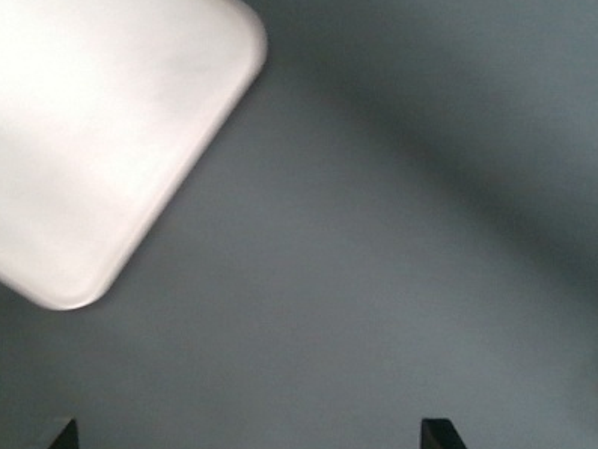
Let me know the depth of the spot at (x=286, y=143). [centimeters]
approx. 45.9 centimeters
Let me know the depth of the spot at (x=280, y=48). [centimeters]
approx. 45.0 centimeters
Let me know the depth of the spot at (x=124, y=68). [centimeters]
approx. 43.6 centimeters
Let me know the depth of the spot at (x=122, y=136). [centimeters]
approx. 44.2 centimeters
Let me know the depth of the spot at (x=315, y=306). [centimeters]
approx. 47.9 centimeters
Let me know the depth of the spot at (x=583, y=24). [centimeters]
approx. 47.6 centimeters
